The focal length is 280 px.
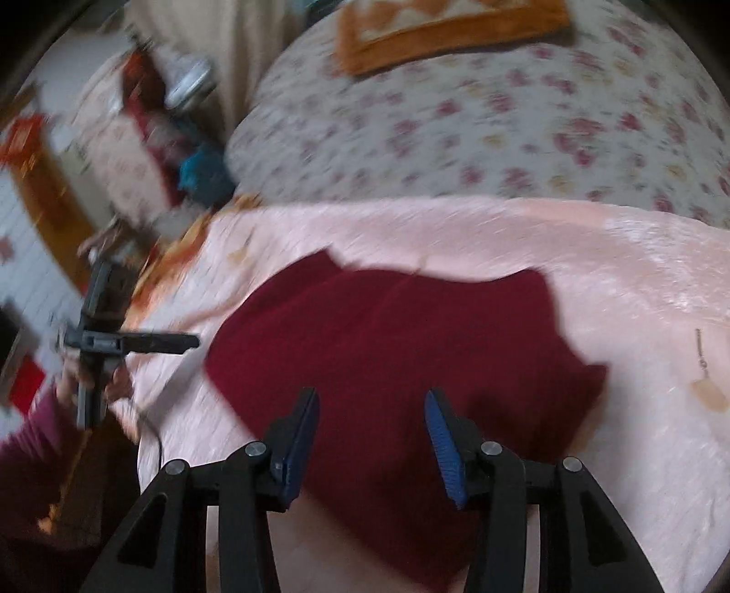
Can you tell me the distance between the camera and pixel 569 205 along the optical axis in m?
0.22

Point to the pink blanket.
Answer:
[639, 283]

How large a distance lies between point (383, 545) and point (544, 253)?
310mm

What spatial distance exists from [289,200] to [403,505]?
1.915 feet

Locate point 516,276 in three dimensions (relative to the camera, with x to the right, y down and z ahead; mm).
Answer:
(145, -46, 247)

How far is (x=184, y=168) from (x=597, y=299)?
1.13 meters

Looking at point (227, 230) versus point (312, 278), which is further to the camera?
point (227, 230)

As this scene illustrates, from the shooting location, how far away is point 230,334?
0.30 meters

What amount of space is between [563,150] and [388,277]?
27.1 centimetres

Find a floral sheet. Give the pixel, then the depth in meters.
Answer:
[479,119], 0.275 meters

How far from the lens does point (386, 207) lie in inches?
14.72

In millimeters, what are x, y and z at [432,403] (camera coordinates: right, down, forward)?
(27, 33, 110)

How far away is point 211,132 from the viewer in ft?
3.00

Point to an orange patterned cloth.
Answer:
(437, 32)

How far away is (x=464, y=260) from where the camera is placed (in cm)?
33.1

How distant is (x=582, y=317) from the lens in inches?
8.74

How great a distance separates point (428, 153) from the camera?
0.34m

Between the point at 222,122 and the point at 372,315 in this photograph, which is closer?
the point at 372,315

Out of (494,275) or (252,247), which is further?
(252,247)

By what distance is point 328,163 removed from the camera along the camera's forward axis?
1.564ft
